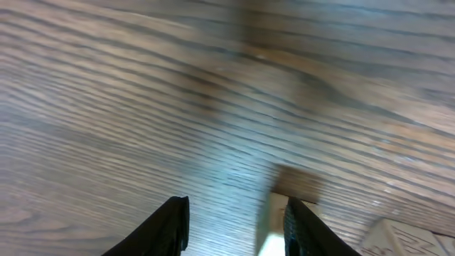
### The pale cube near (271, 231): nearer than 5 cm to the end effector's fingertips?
yep

